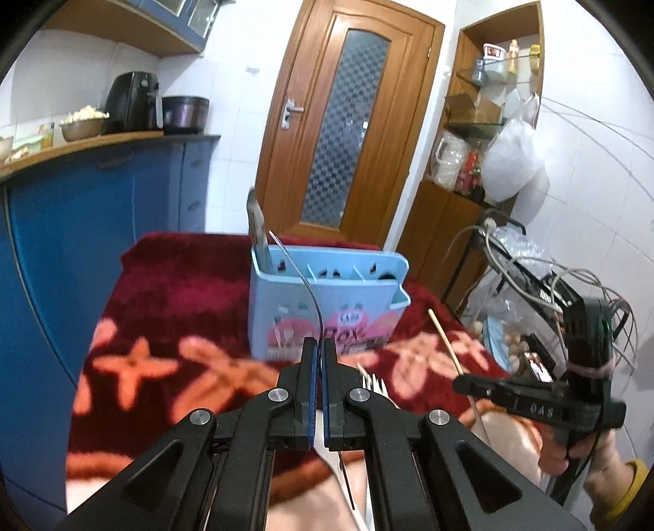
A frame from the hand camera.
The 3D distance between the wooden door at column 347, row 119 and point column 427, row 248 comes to 0.838m.
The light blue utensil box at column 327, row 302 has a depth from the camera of 0.243m.
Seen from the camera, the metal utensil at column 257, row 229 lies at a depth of 0.237m.
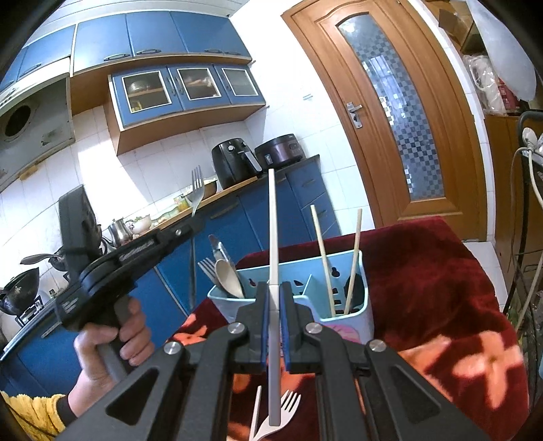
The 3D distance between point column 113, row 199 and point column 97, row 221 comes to 0.155m.
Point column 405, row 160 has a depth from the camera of 1.033m.
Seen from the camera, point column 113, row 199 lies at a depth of 0.915m.
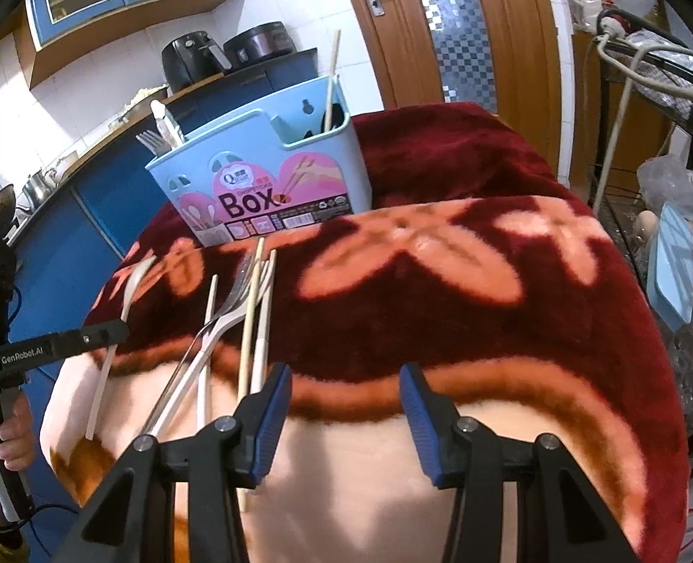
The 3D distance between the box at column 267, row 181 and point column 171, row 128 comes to 0.147m.
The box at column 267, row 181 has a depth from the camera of 0.216m.
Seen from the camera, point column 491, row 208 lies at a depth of 0.190m.
